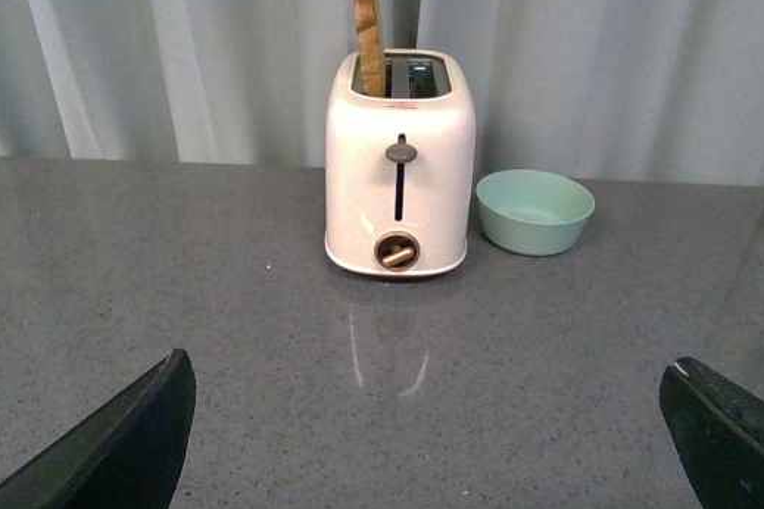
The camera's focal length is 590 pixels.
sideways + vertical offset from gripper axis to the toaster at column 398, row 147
right by 1.3 cm, down by 8.6 cm
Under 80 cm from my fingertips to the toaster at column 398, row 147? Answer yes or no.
yes
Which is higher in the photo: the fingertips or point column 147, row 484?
the fingertips
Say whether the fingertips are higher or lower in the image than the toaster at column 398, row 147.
lower
